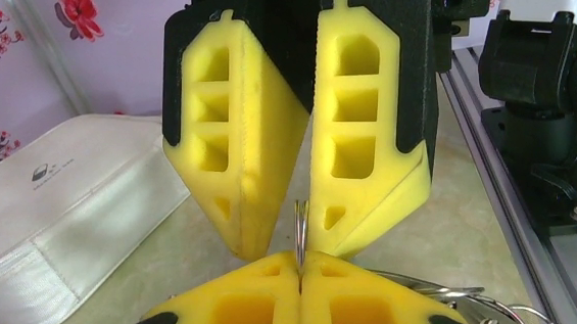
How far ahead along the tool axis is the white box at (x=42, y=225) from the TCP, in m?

Around 0.203 m

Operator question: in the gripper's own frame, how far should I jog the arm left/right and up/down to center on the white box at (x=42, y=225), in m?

Left 0.242 m, down 0.192 m

